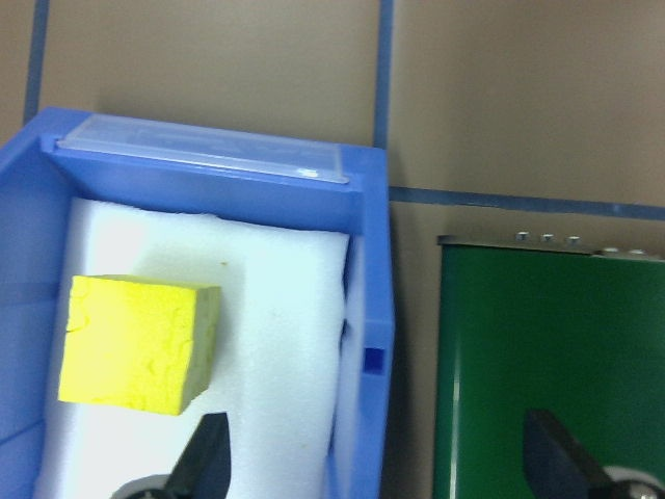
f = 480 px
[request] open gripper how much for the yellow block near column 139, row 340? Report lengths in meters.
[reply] It measures about 0.075 meters.
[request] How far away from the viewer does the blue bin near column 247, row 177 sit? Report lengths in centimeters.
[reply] It's roughly 26.2 centimeters from the lens.
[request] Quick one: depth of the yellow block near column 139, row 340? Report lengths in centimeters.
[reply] Depth: 23.0 centimeters.
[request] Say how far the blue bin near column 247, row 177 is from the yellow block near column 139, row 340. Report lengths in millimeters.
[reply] Looks like 100 millimeters.
